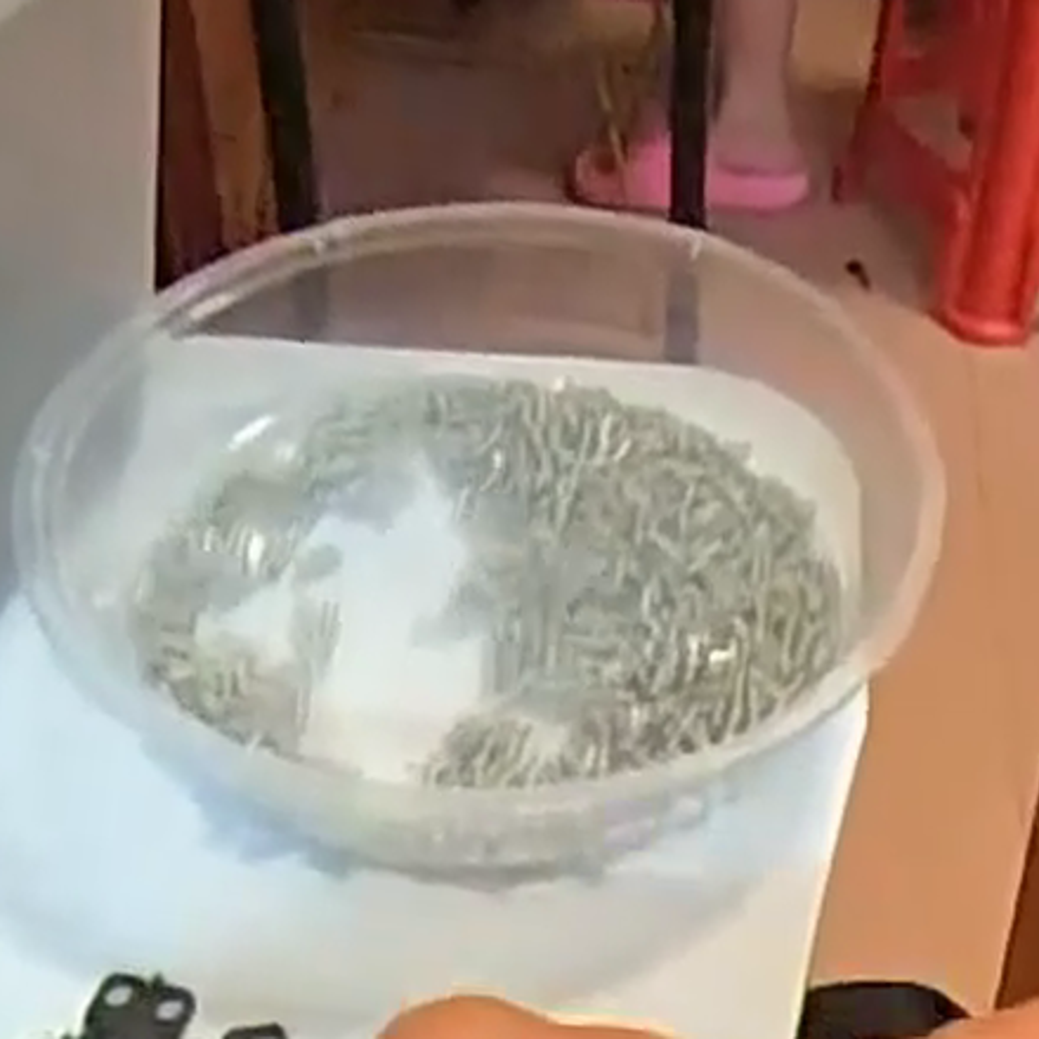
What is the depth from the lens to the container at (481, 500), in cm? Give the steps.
Edge pixels: (16, 523), (945, 523)
Physical size across the line of sight ≈ 20.7 cm
Size in pixels = 945 - 16 = 929 px
Focal length ≈ 1840 px
Depth = focal length · physical size / size in pixels = 1840 · 20.7 / 929 = 41.0 cm
